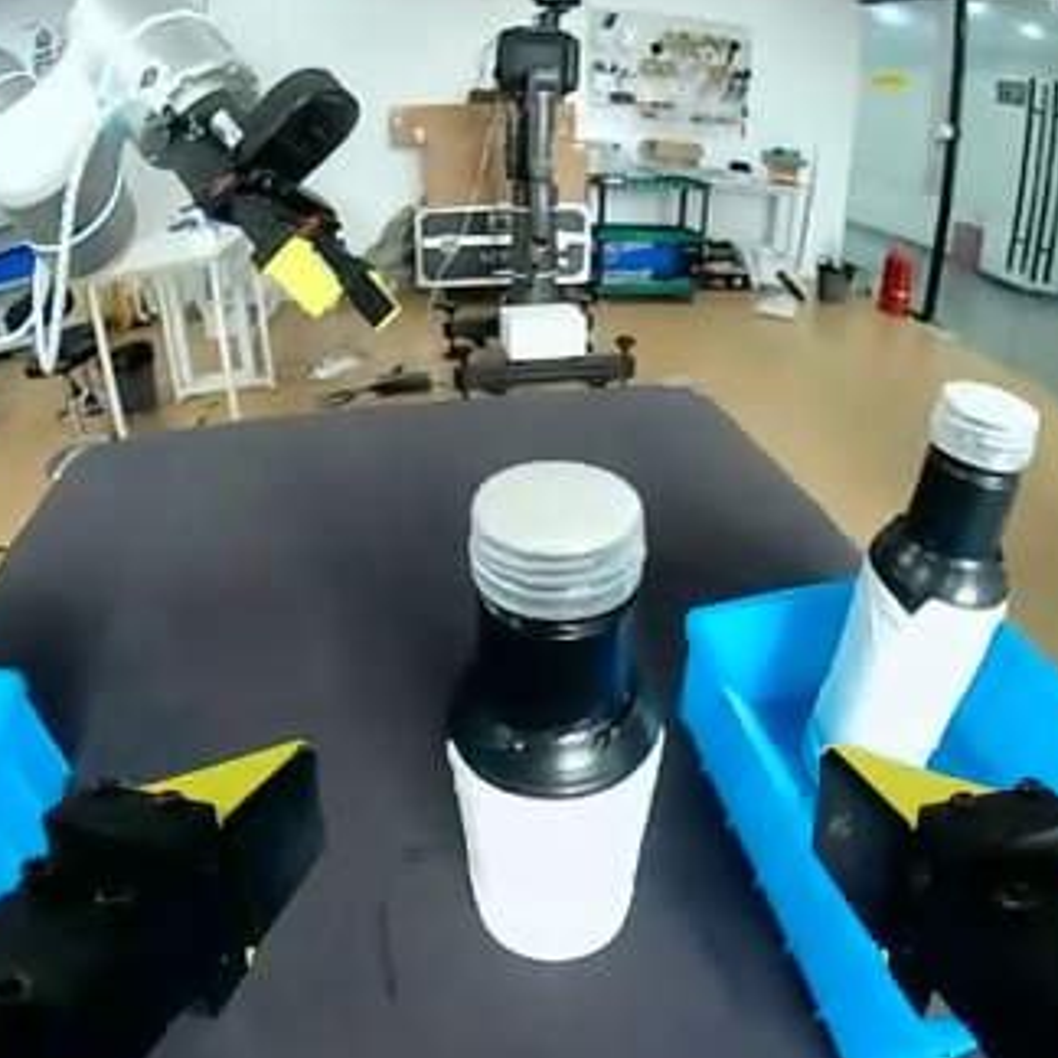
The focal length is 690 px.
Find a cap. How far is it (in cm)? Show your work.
Position in the image: (553, 520)
Edge pixels: (471, 540), (641, 540)
Span in the image = 641 - 471 = 170 px
Physical span ≈ 3.7 cm
Distance = focal length · physical span / span in the image = 690 · 3.7 / 170 = 15.0 cm
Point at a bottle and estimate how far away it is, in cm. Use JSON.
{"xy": [553, 729], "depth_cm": 16.9}
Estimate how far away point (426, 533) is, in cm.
49.0
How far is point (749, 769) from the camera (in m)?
0.27
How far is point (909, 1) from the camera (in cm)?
323.9
